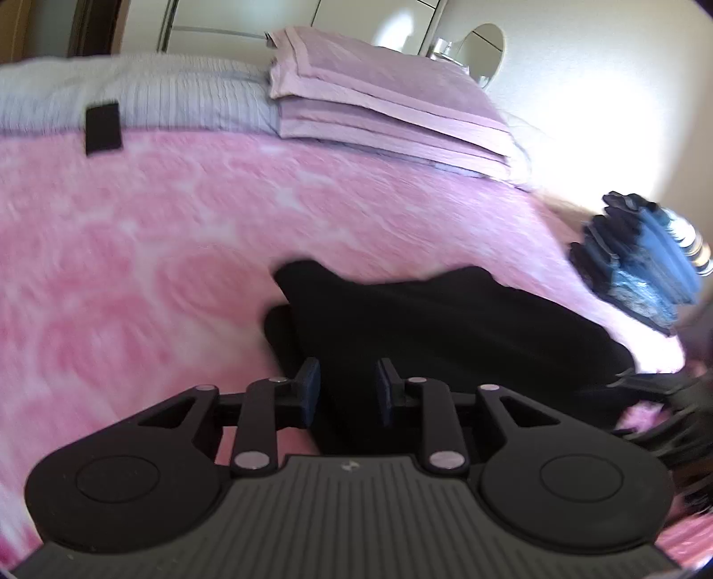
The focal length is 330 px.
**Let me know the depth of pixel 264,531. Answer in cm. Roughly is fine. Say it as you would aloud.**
four centimetres

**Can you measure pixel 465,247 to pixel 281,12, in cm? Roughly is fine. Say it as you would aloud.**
one hundred sixty-nine centimetres

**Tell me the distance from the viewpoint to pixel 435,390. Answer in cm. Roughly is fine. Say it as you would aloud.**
ten centimetres

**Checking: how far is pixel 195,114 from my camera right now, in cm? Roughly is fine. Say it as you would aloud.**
fifty-eight centimetres

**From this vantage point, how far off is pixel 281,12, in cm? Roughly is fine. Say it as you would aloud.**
one hundred twenty-six centimetres

